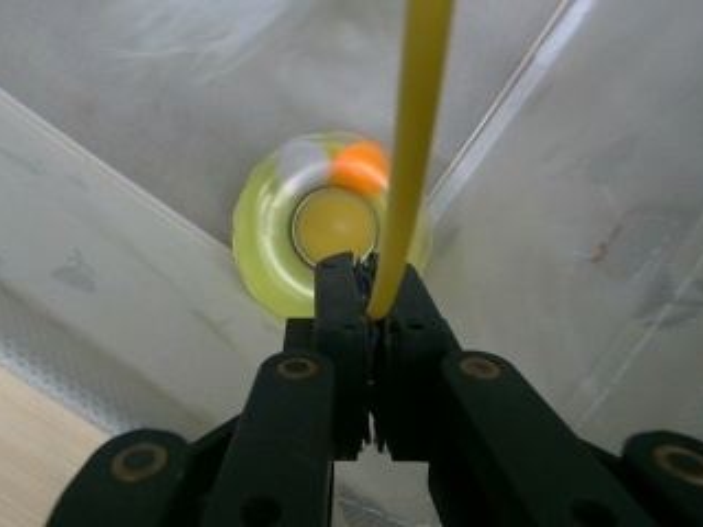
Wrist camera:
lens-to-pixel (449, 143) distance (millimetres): 259
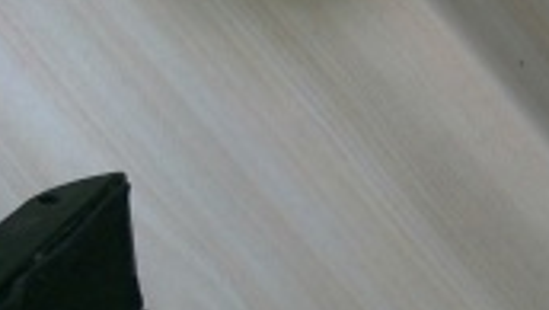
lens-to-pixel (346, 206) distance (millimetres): 234
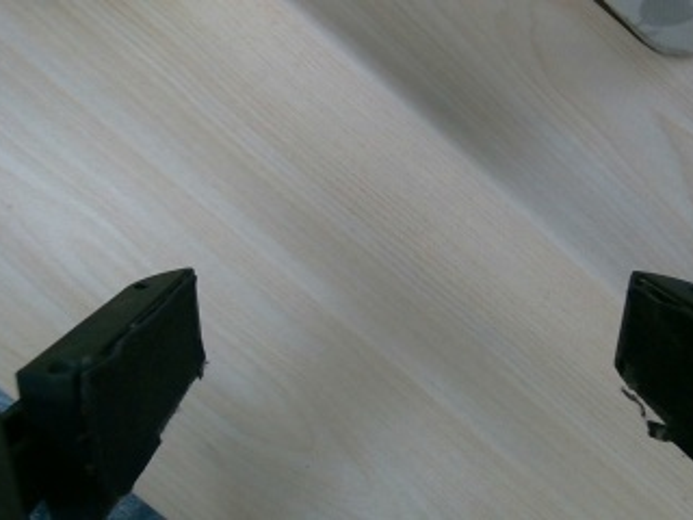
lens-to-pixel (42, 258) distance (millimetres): 193
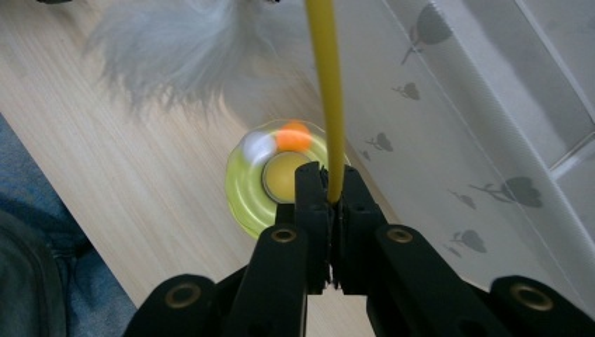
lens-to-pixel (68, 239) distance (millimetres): 370
